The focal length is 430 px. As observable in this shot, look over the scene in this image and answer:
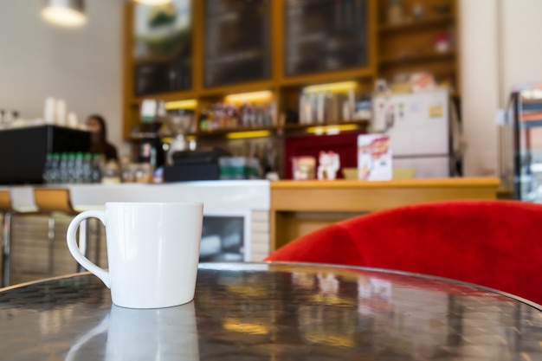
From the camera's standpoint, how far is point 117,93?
5.45 metres

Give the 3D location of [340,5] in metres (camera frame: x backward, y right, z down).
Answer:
(-4.26, 0.69, -1.72)

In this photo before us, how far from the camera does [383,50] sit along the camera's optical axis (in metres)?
4.30

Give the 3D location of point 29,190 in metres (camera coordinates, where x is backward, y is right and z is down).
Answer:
(-3.04, -1.69, 0.07)

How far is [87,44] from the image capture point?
16.7ft

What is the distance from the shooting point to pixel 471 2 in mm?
3953

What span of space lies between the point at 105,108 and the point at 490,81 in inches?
166

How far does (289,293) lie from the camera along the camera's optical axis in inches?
20.9

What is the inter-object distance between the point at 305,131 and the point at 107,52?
270cm

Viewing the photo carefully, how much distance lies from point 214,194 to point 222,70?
108 inches

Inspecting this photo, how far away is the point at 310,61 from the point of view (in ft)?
14.5

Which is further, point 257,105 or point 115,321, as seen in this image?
point 257,105

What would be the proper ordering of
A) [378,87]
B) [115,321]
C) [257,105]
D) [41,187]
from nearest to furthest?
[115,321], [41,187], [378,87], [257,105]

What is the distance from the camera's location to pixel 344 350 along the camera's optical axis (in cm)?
33

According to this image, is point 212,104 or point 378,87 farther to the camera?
point 212,104

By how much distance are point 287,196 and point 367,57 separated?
2.32 m

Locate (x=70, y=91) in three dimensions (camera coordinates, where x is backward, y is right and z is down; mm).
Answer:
(-4820, -2231, -993)

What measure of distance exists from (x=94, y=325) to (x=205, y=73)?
15.9 ft

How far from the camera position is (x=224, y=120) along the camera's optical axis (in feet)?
16.0

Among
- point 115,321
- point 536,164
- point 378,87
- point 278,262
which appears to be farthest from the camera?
point 378,87

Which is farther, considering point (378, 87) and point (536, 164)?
point (378, 87)

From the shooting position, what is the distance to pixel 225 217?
2488 mm

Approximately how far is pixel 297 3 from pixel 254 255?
10.2ft
